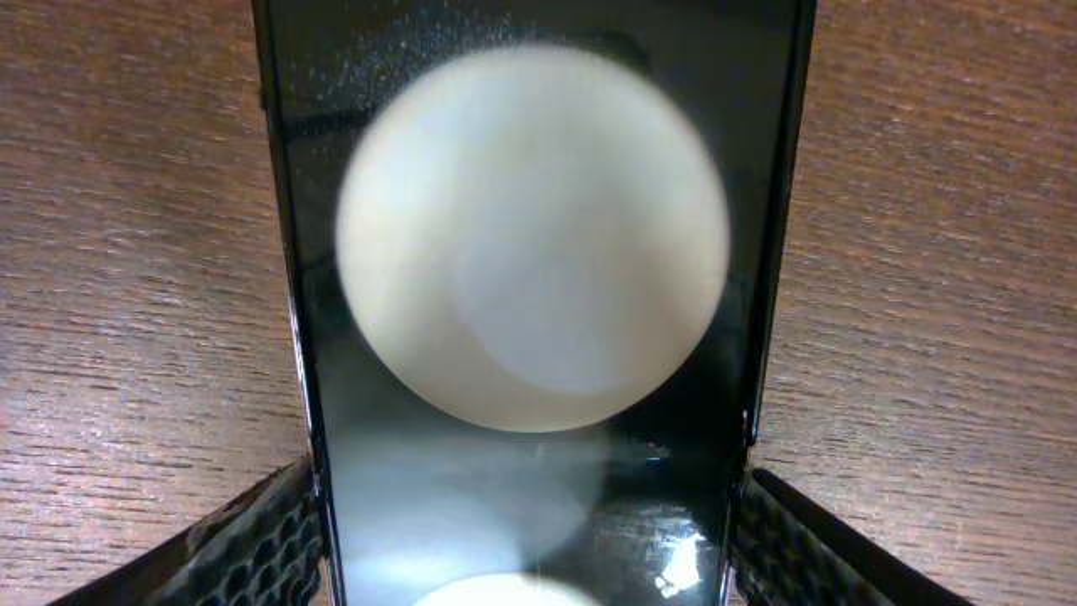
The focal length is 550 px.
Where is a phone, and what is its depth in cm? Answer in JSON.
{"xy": [584, 510], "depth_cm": 8.9}
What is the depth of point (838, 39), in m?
0.079
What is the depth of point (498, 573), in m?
0.092
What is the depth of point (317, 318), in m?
0.079
